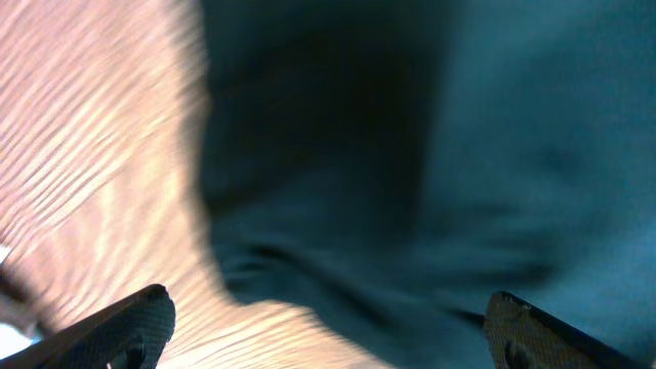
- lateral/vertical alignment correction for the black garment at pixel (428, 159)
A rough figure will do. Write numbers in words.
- right: five centimetres, up: one centimetre
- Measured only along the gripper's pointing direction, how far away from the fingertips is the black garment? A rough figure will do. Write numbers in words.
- eight centimetres
